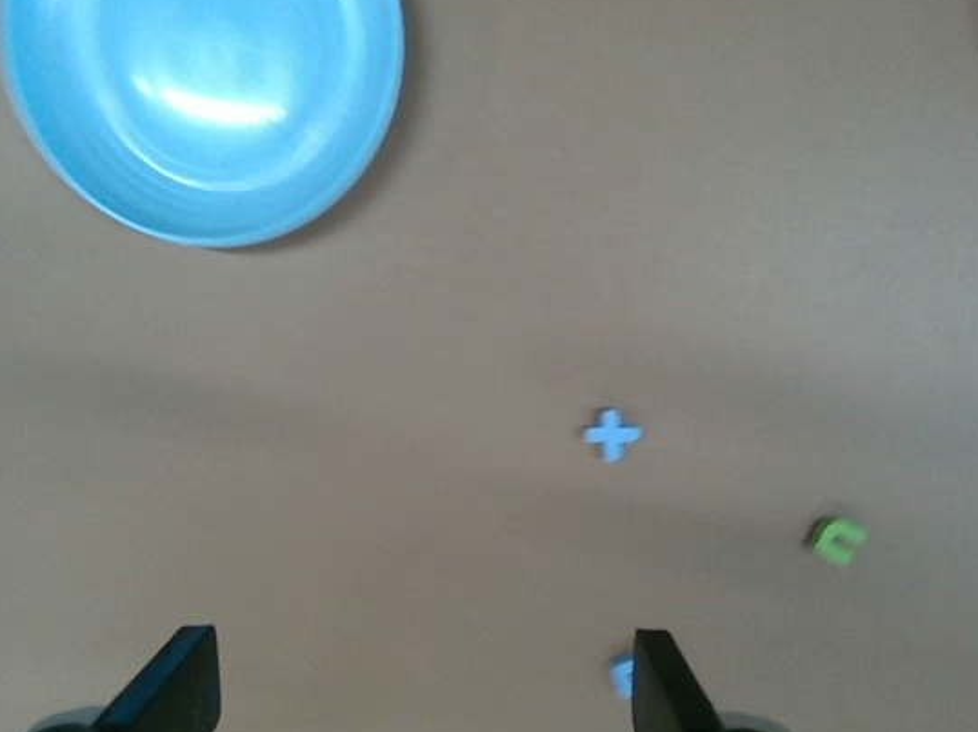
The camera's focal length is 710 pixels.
the blue plate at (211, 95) alignment move from the tool axis:
12 centimetres to the left and 20 centimetres up.
the blue plate distance to camera:
37 centimetres.
